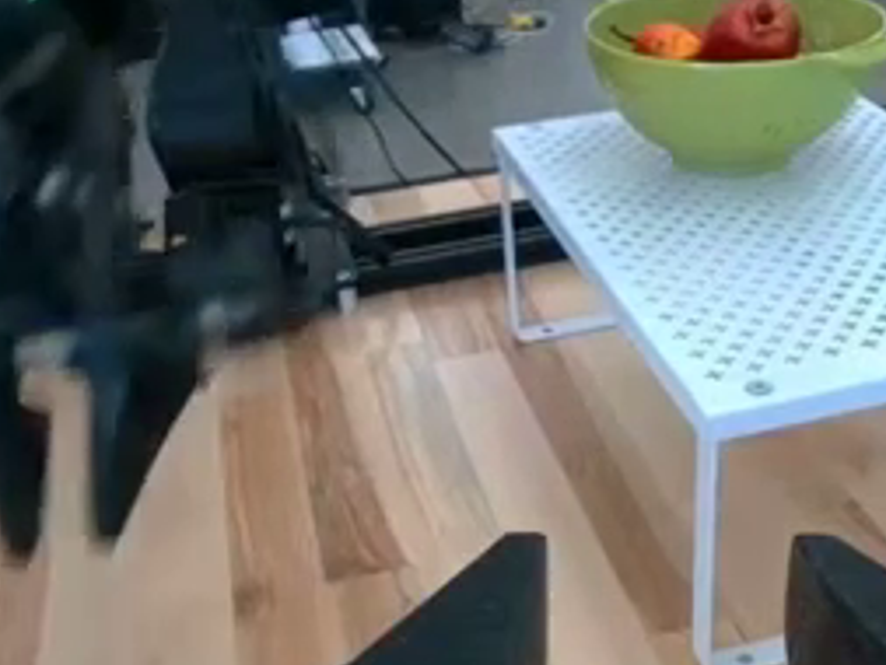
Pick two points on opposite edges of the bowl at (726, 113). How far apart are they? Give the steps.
Physical span: about 12.5 cm
Edges: (597, 66), (862, 85)
Span in pixels = sqrt((862 - 597)^2 + (85 - 66)^2) = 266 px
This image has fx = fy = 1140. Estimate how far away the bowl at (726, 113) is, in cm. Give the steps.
Distance = focal length * physical span / span in pixels = 1140 * 12.5 / 266 = 53.6 cm
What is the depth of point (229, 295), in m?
0.409
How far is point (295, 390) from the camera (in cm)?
68.7
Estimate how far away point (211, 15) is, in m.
0.670
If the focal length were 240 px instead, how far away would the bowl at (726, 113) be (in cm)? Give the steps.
Distance = focal length * physical span / span in pixels = 240 * 12.5 / 266 = 11.3 cm
